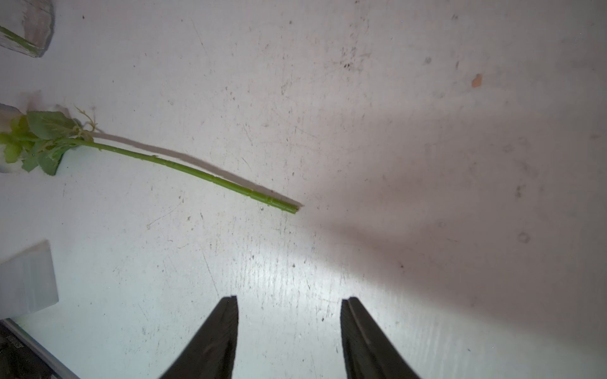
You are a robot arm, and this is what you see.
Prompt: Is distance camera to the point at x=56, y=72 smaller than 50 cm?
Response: yes

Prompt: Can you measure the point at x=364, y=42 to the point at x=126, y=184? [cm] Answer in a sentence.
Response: The actual distance between the point at x=364, y=42 and the point at x=126, y=184 is close to 25.1 cm.

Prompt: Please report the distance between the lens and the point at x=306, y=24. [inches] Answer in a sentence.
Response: From where the picture was taken, the point at x=306, y=24 is about 5.7 in away.

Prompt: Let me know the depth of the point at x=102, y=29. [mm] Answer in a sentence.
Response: Looking through the camera, the point at x=102, y=29 is about 235 mm away.

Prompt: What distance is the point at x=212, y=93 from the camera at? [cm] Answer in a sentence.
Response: Measured from the camera, the point at x=212, y=93 is 17.8 cm away.

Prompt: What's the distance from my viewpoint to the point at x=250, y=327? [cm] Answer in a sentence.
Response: The point at x=250, y=327 sits 16.9 cm from the camera.

